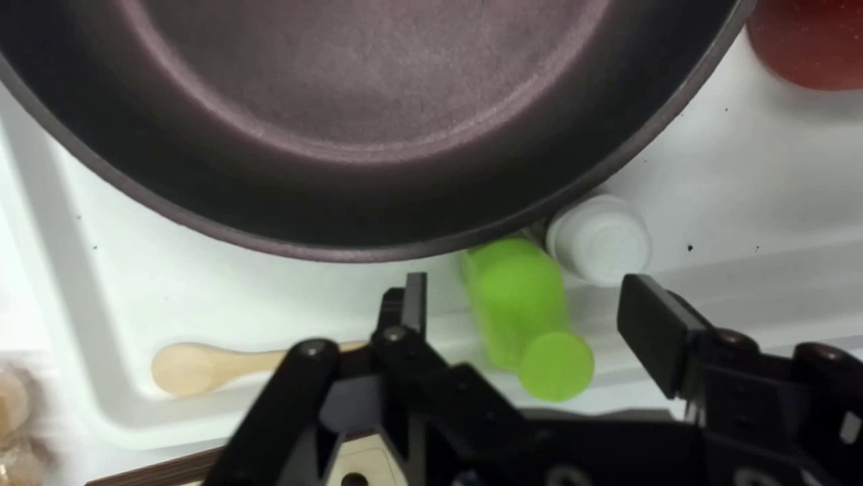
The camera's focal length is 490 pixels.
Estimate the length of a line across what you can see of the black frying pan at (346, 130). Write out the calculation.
Physical size ≈ 23.2 cm
Edges: (48, 130), (660, 130)
Apparent size = 660 - 48 = 612 px
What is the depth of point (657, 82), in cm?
18.7
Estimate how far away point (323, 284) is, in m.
0.259
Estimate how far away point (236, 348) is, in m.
0.268
